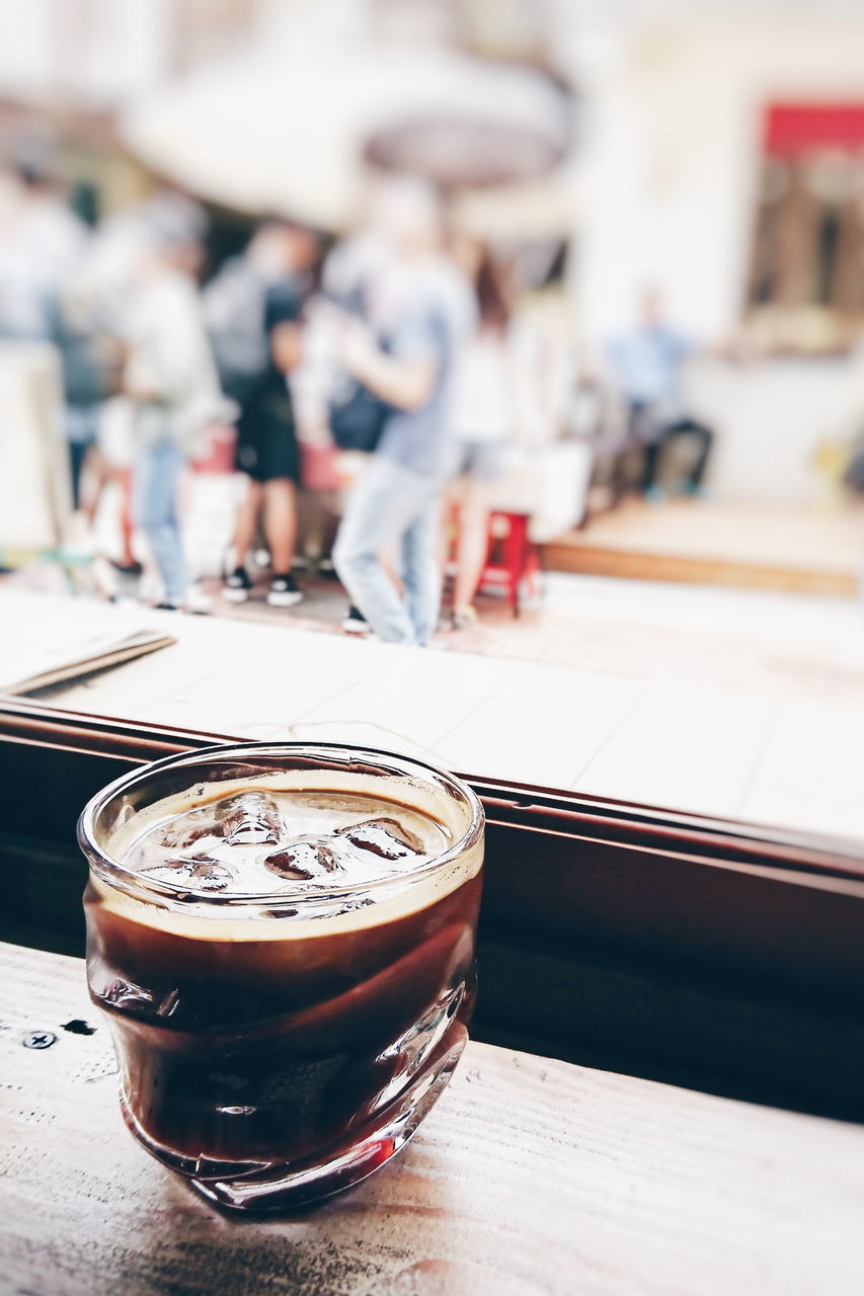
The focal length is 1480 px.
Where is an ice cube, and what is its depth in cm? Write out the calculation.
Location: (383, 838)
Edges: (338, 829), (423, 849)
Size in the image = sqrt((423 - 338)^2 + (849 - 829)^2) = 87 px
Real size: about 1.9 cm
Distance from the camera = focal length * real size / size in the image = 1480 * 1.9 / 87 = 32.3 cm
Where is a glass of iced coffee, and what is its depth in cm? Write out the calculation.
Location: (282, 957)
Edges: (258, 1209), (297, 746)
Size in the image = sqrt((297 - 258)^2 + (1209 - 746)^2) = 465 px
Real size: about 9.7 cm
Distance from the camera = focal length * real size / size in the image = 1480 * 9.7 / 465 = 30.9 cm
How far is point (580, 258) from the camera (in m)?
0.396
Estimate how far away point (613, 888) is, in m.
0.368
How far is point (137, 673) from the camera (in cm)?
43.3
